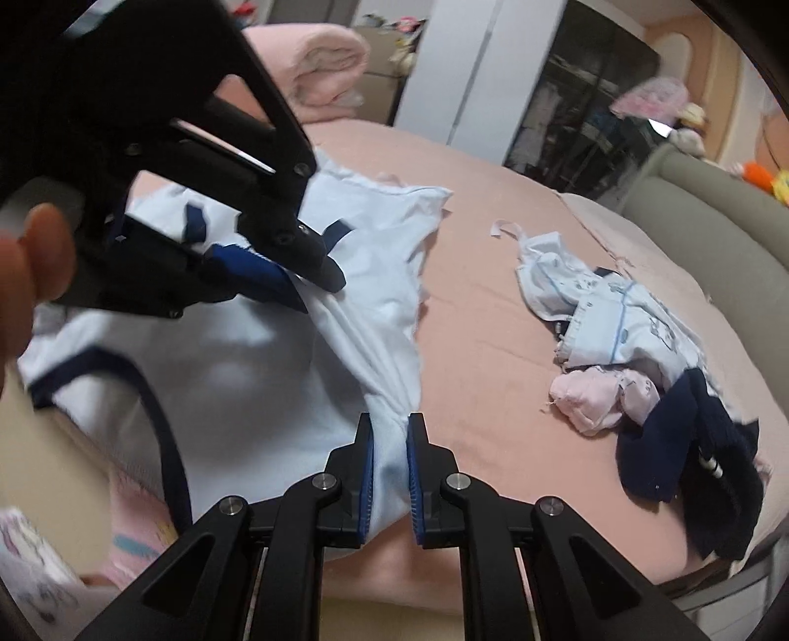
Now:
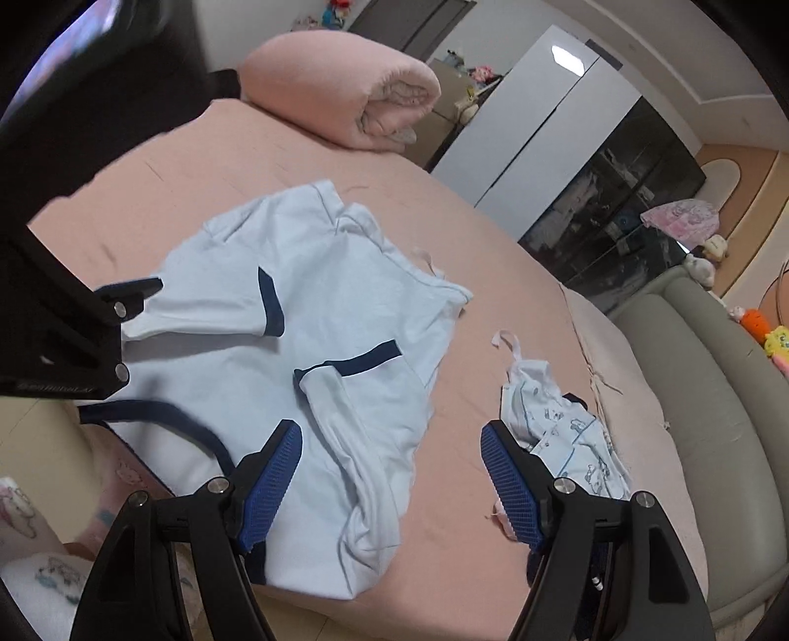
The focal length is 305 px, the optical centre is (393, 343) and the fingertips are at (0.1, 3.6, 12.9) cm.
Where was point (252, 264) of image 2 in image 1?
[179, 206]
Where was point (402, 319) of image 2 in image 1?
[370, 220]
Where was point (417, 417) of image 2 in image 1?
[402, 286]
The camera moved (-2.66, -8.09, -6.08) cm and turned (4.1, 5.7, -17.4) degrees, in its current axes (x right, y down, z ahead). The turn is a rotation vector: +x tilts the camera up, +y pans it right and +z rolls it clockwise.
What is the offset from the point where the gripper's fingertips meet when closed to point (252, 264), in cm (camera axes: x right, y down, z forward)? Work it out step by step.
Same point in image 1: (179, 206)
Lens distortion: too large to triangulate
Depth by eye ≈ 23.6 cm
Right of the camera ≈ -12.1 cm
Down from the camera ≈ -6.8 cm
From the fingertips = (right, down, depth) - fingertips = (-12.1, -6.8, 23.6) - (0.1, 3.6, 12.9) = (-12.2, -10.4, 10.7) cm
Between the fingers? no
